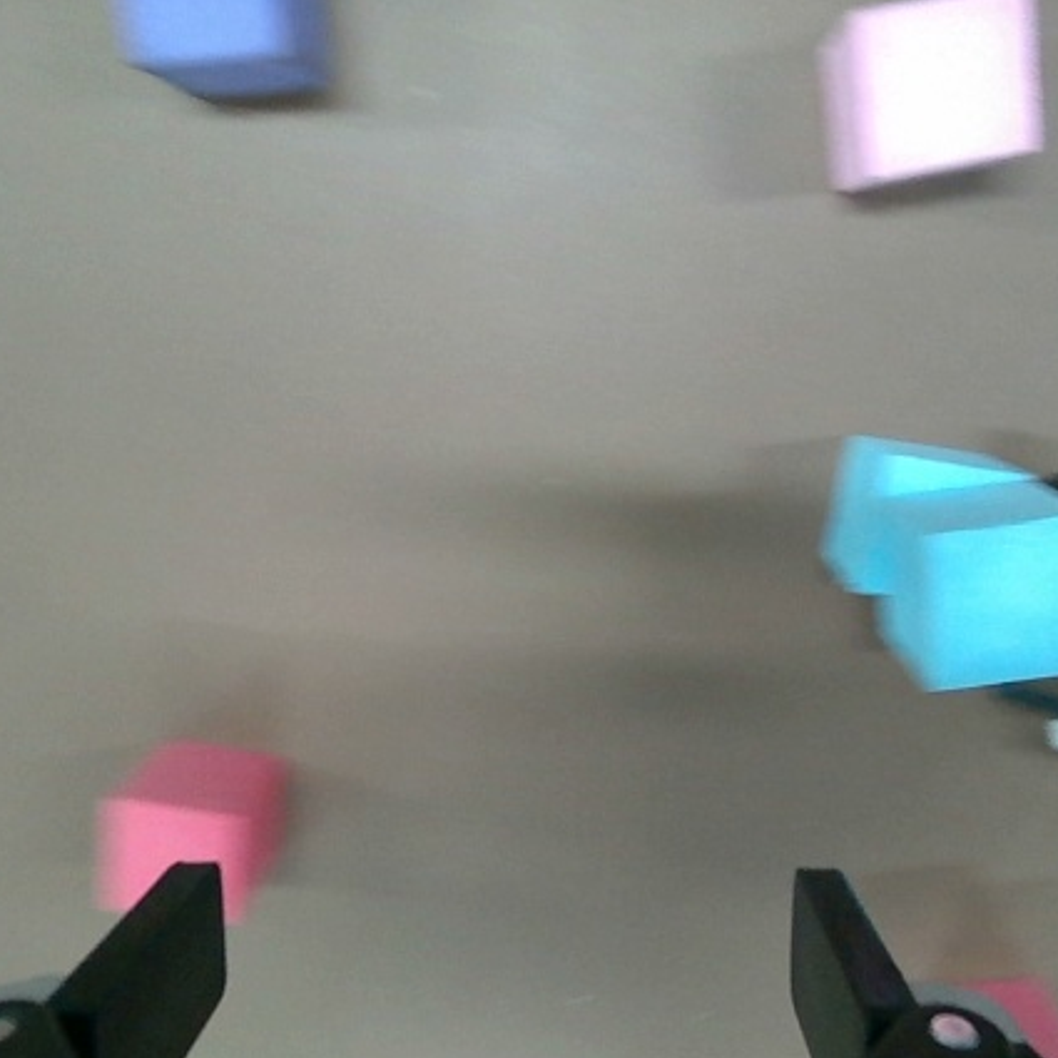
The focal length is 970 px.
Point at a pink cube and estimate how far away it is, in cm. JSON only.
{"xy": [202, 800], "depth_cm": 44.0}
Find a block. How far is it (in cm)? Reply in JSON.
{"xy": [927, 78], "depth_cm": 35.5}
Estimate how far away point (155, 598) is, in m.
0.48
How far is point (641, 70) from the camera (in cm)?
41.2
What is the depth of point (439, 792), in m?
0.50
